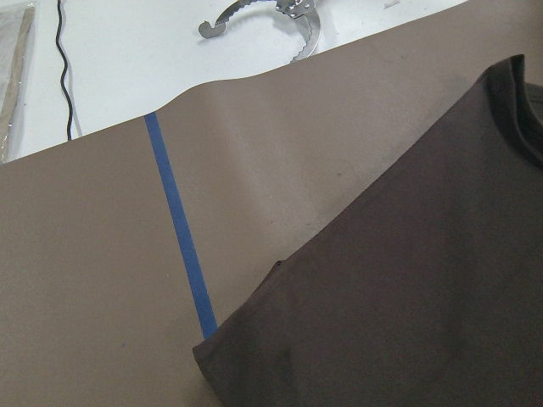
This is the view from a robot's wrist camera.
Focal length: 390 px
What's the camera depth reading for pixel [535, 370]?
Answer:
About 224 millimetres.
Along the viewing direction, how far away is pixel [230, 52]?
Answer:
About 499 millimetres.
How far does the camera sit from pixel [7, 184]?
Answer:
About 318 millimetres.
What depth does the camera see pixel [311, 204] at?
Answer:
About 283 millimetres.
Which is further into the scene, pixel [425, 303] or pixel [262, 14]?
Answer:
Pixel [262, 14].
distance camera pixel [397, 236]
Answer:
About 266 millimetres.
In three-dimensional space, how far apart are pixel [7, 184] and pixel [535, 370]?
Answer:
About 393 millimetres.
